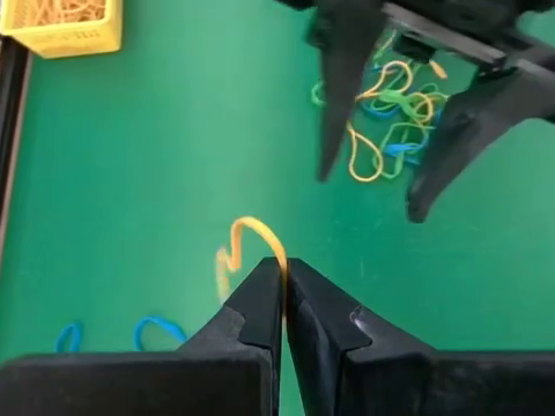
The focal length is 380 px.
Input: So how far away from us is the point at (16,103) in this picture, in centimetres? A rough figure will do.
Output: 39 cm.
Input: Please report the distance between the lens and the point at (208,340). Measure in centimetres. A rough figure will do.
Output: 6 cm.
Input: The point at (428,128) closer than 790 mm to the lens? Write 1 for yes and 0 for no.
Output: 1
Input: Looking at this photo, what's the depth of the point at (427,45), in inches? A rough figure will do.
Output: 8 in.
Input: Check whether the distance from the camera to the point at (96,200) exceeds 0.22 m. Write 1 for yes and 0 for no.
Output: 1
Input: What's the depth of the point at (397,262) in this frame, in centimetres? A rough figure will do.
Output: 34 cm.
